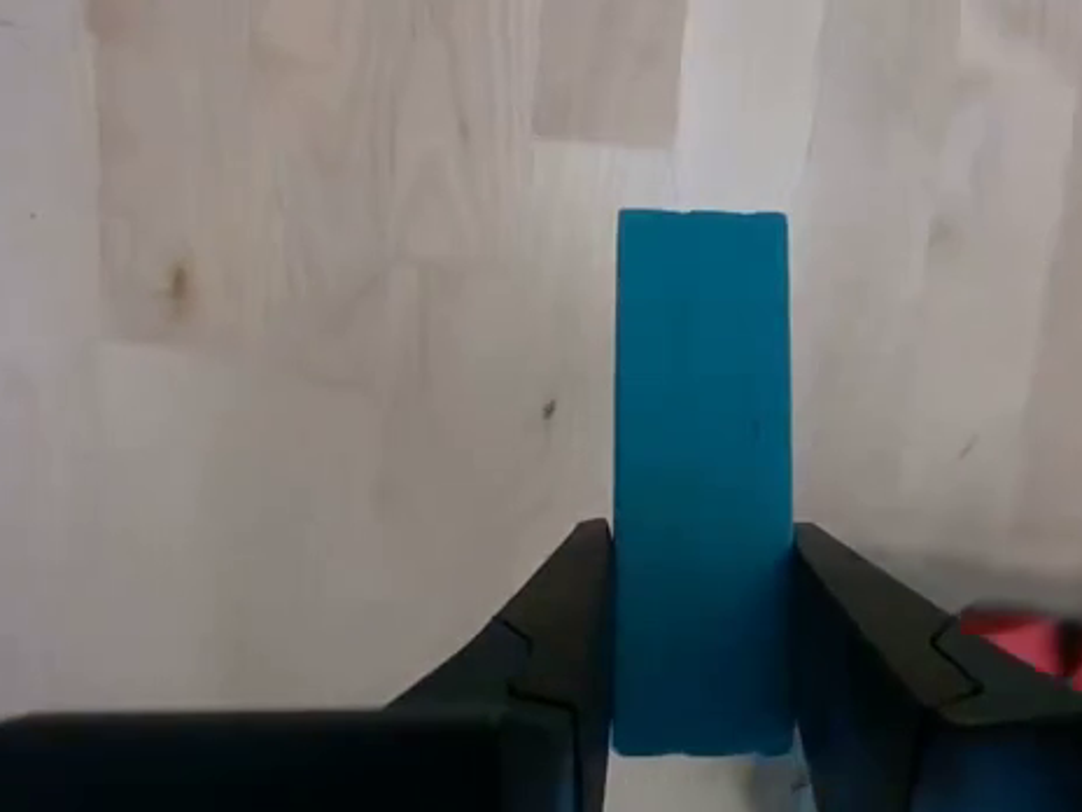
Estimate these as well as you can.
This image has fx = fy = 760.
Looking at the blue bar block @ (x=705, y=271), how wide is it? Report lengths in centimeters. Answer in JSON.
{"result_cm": 2.3}

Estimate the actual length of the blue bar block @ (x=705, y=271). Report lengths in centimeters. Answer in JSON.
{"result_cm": 7.2}

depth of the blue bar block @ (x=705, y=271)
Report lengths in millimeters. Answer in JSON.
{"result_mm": 104}

